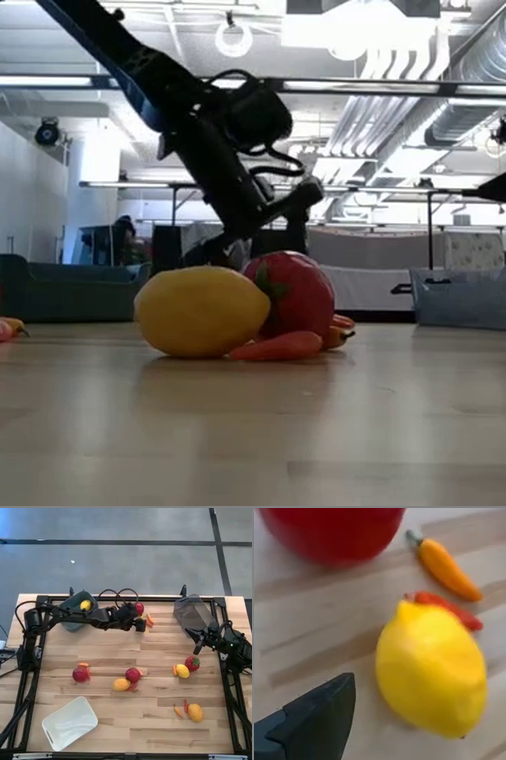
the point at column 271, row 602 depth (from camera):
5.9 inches.
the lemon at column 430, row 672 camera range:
4.6 inches.
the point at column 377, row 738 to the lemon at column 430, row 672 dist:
2.2 inches.
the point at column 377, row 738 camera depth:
5.9 inches.
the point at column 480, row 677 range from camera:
5.0 inches.
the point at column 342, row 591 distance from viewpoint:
6.4 inches.
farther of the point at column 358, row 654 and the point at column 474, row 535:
The point at column 474, row 535.
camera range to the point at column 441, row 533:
7.7 inches.
